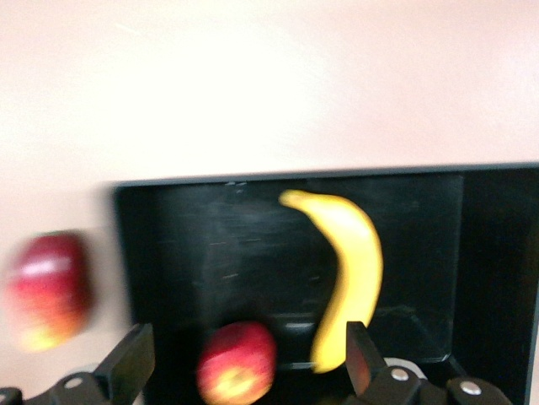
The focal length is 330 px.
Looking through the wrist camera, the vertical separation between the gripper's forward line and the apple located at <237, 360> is 9.0 cm down.
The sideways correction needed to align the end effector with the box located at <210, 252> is 5.5 cm left.
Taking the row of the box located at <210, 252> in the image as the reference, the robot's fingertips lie below it.
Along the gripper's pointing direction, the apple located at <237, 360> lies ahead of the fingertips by 12.5 cm.
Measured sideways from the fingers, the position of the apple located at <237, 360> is 2.1 cm left.
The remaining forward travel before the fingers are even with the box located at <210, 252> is 18.4 cm.
